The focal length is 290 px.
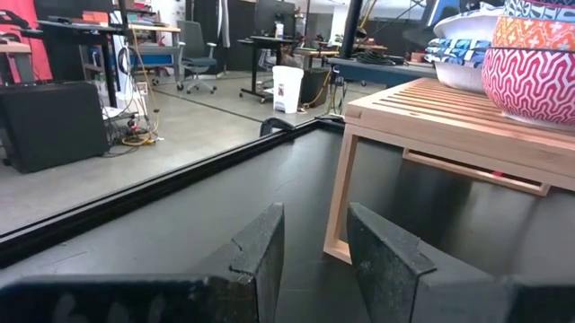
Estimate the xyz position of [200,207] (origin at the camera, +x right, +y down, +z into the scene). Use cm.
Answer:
(-11.8, 5.7, 38.4)

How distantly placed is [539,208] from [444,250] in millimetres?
246

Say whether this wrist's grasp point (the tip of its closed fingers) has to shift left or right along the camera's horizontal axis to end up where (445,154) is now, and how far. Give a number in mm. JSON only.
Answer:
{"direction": "right", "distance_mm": 111}

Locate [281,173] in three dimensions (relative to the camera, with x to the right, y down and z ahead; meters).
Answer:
(-0.014, 0.016, 0.501)

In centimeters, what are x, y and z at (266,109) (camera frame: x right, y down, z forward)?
(-34.7, -80.0, 428.7)

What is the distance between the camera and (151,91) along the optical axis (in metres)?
4.627

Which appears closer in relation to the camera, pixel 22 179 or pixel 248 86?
pixel 22 179

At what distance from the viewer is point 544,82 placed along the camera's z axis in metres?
0.213

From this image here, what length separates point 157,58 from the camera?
4.550 meters

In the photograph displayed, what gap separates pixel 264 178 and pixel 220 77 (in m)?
6.019

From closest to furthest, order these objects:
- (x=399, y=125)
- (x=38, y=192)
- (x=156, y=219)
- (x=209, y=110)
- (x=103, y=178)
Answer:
(x=399, y=125) < (x=156, y=219) < (x=38, y=192) < (x=103, y=178) < (x=209, y=110)

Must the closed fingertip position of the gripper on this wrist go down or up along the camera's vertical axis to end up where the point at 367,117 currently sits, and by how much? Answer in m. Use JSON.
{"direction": "up", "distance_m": 0.059}

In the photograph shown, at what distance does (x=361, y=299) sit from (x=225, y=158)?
32.9 centimetres

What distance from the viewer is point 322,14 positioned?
500.9 centimetres

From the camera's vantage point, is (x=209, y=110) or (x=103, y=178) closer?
(x=103, y=178)

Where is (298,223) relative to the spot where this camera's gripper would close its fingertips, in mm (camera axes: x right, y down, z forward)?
(1, 56, 259)

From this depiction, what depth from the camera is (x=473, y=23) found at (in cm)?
38.1

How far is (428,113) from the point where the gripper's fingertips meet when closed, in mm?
184

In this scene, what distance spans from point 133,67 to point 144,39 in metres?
1.790

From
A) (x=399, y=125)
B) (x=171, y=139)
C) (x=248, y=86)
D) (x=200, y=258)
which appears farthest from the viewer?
(x=248, y=86)

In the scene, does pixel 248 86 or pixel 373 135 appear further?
pixel 248 86

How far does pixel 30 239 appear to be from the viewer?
28.8cm

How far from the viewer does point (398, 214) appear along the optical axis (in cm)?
41.0

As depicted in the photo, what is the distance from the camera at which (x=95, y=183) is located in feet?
6.559

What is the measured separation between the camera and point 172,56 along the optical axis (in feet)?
15.472

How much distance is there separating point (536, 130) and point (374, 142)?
47.5 cm

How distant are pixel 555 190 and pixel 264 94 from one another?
4421mm
